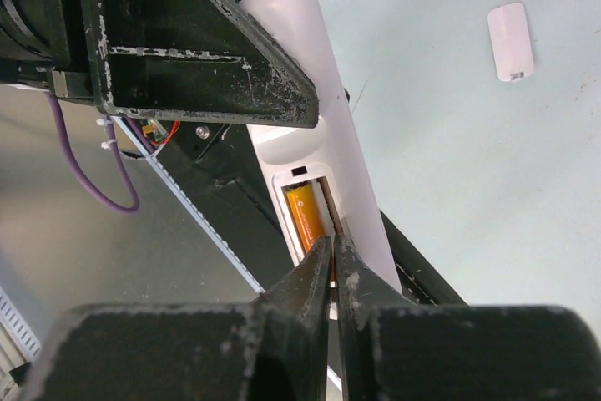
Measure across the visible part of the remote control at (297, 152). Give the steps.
Real size ~ 4.1 cm
Edge pixels: (260, 163), (357, 135)
Apparent size = sqrt((357 - 260)**2 + (163 - 135)**2) = 101 px
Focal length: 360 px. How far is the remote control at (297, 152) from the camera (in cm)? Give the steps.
Distance from the camera = focal length * real size / apparent size = 360 * 4.1 / 101 = 14.6 cm
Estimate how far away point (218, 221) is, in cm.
39.1
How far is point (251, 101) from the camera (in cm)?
13.1
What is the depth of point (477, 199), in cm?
30.9
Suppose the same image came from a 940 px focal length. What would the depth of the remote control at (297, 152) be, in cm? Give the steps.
Distance from the camera = focal length * real size / apparent size = 940 * 4.1 / 101 = 38.2 cm
